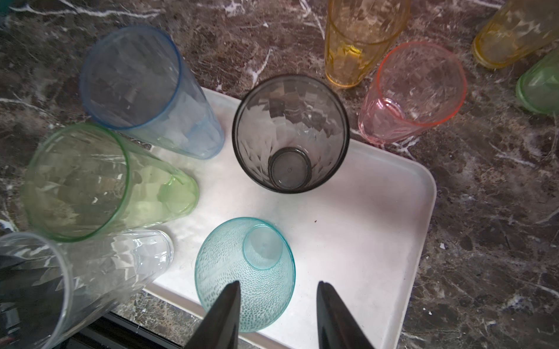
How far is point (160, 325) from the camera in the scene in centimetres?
25.8

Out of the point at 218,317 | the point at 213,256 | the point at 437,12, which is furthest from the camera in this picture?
the point at 437,12

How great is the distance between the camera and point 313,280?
0.255 m

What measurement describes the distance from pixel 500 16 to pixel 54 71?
0.655 meters

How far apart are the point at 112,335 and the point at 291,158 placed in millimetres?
331

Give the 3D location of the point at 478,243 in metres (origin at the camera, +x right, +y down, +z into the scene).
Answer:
(0.255, 0.083, 0.256)

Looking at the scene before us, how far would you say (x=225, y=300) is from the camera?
3.07 inches

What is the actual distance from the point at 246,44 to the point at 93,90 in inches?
8.87

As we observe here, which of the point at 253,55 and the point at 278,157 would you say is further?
the point at 253,55

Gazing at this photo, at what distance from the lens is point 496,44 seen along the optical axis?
26.8 cm

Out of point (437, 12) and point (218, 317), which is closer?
point (218, 317)

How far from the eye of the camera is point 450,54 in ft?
0.658

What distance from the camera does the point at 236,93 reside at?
0.999ft

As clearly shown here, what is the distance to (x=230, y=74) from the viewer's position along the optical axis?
1.016 ft

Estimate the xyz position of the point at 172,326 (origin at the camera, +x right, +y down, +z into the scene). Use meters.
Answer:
(-0.143, 0.189, 0.257)

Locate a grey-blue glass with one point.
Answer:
(142, 89)

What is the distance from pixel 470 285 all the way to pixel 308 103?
0.969ft

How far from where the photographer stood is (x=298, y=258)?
0.854 feet
